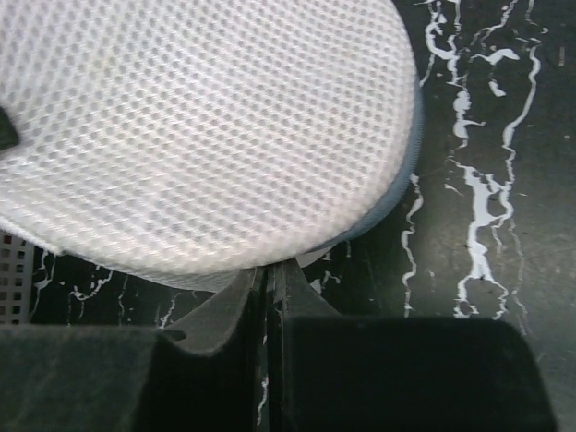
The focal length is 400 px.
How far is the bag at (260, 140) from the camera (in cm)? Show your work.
True size ≈ 13.2 cm
Opposite edges: (20, 140), (419, 140)
Size in pixels = 419 - 20 = 399 px
Distance from the camera = focal length × true size / size in pixels = 400 × 13.2 / 399 = 13.2 cm
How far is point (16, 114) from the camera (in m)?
0.123
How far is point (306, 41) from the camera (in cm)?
14.6
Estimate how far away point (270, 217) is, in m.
0.127
